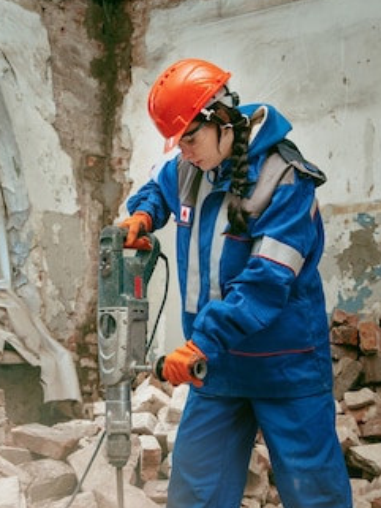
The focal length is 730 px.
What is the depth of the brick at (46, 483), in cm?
316.2
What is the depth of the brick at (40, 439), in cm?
343.8
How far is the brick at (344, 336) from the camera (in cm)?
430.9
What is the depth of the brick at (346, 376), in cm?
422.3
